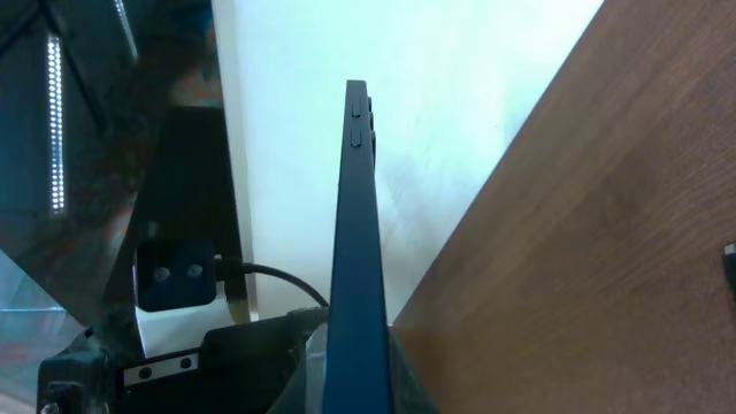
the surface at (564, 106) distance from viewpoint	42.6 cm.
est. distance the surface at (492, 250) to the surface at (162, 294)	46.0 cm.
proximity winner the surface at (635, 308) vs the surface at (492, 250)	The surface at (635, 308).
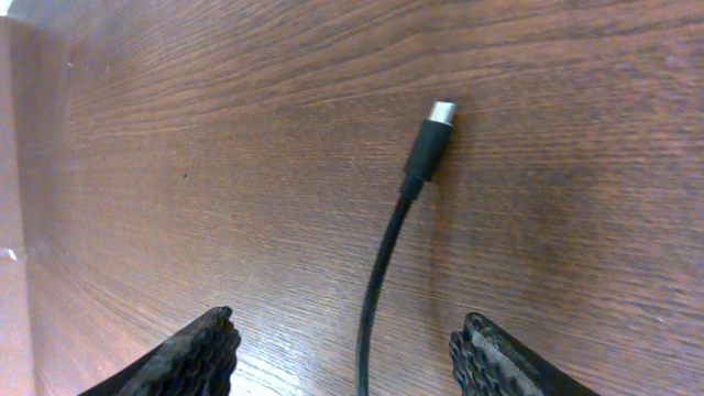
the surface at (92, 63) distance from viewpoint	35.2 cm.
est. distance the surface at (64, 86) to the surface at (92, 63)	11.8 cm.
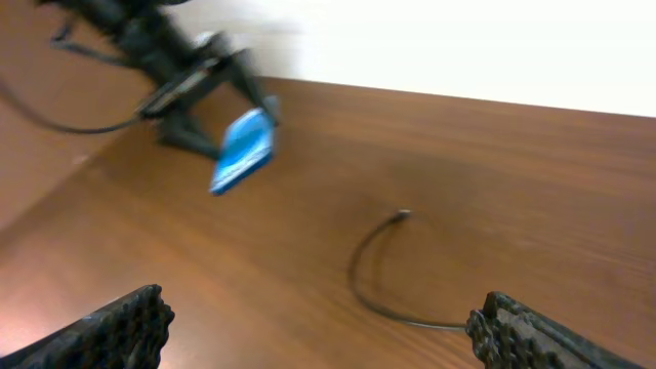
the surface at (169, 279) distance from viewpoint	51.0 cm.
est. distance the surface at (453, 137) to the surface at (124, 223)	61.8 cm.
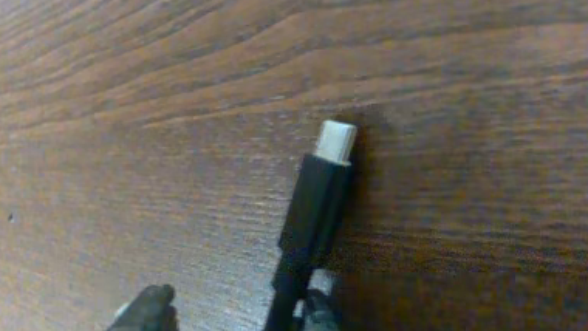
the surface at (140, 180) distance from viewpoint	14.1 cm.
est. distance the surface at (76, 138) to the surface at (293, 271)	10.7 cm.
